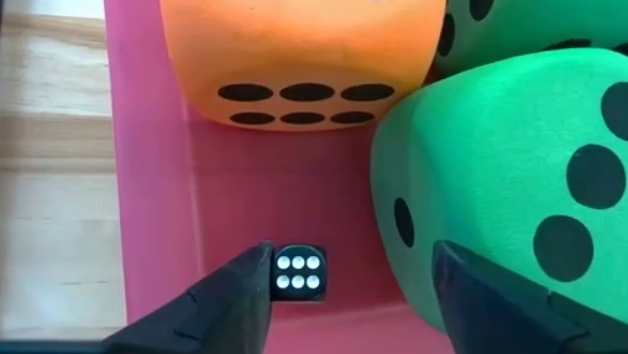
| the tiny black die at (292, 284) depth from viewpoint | 10.0 cm |
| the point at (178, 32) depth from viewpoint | 10.6 cm |
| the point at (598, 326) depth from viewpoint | 6.1 cm |
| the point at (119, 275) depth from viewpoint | 16.7 cm |
